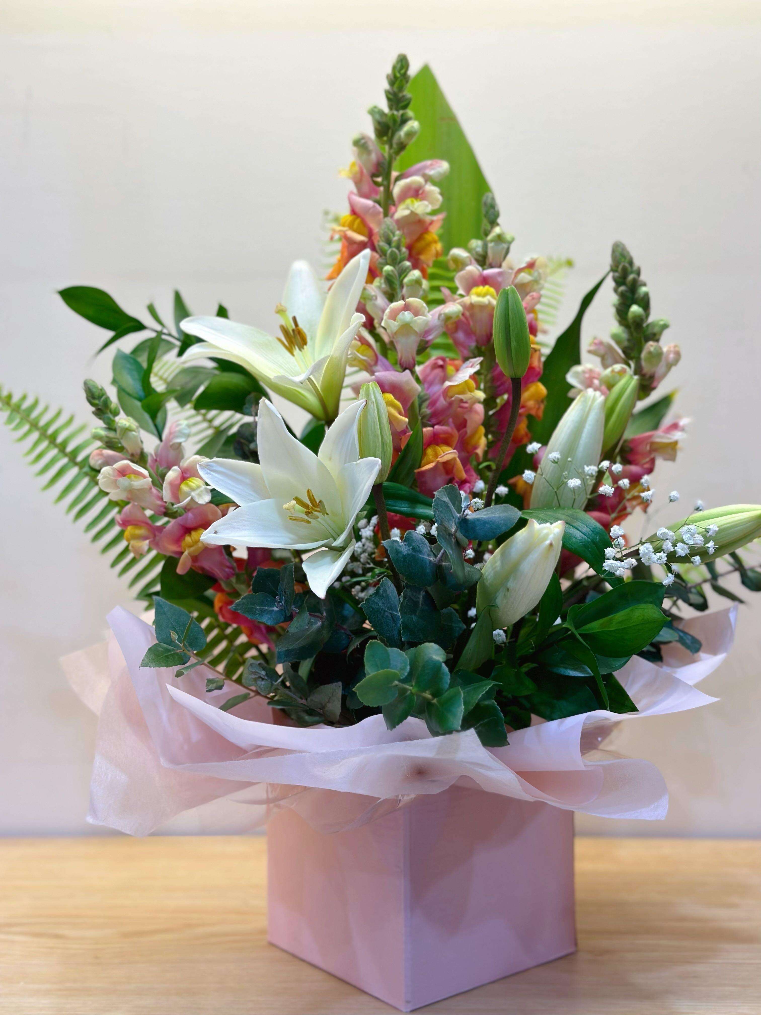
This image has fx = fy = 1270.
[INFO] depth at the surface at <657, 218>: 48.4 in.
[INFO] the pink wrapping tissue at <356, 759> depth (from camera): 28.9 in.
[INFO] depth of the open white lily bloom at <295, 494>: 30.5 in.
